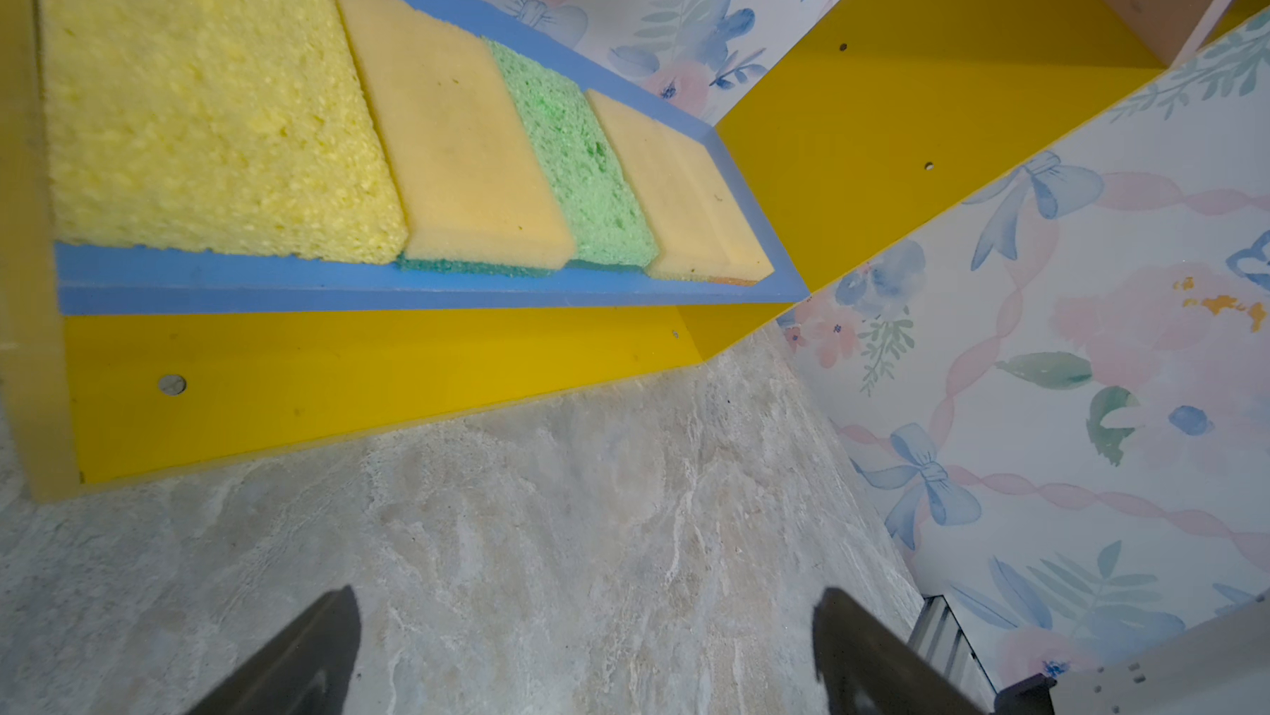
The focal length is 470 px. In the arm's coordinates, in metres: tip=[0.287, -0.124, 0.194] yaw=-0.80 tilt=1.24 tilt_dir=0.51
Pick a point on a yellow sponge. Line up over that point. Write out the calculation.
Yellow sponge: pixel (216, 145)
Spot straight below the gripper: (325, 697)
Gap right in the image: about -0.099 m
Gap up in the image: about 0.095 m
Image right, in the arm's axes = (cos(yaw), sin(yaw)) = (cos(-0.80), sin(-0.80)) = (0.697, -0.717)
Image up, in the arm's axes = (-sin(yaw), cos(yaw)) = (0.717, 0.697)
Move = gap right * image right + gap up * image up = -0.099 * (0.697, -0.717) + 0.095 * (0.717, 0.697) = (-0.001, 0.137) m
Goal = tip + move = (0.287, -0.124) + (-0.001, 0.137) = (0.286, 0.013) m
Length of the move = sqrt((-0.001)^2 + 0.137^2) = 0.137 m
Lined up to begin with (within 0.02 m)? 0.137 >= 0.02, so no
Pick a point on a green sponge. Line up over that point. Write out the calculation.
Green sponge: pixel (574, 150)
Spot straight below the gripper: (325, 697)
Gap right in the image: about 0.011 m
Gap up in the image: about 0.202 m
Image right, in the arm's axes = (cos(yaw), sin(yaw)) = (cos(-0.80), sin(-0.80)) = (0.697, -0.717)
Image up, in the arm's axes = (-sin(yaw), cos(yaw)) = (0.717, 0.697)
Move = gap right * image right + gap up * image up = 0.011 * (0.697, -0.717) + 0.202 * (0.717, 0.697) = (0.153, 0.133) m
Goal = tip + move = (0.287, -0.124) + (0.153, 0.133) = (0.440, 0.009) m
Length of the move = sqrt(0.153^2 + 0.133^2) = 0.203 m
Lined up to begin with (within 0.02 m)? 0.203 >= 0.02, so no
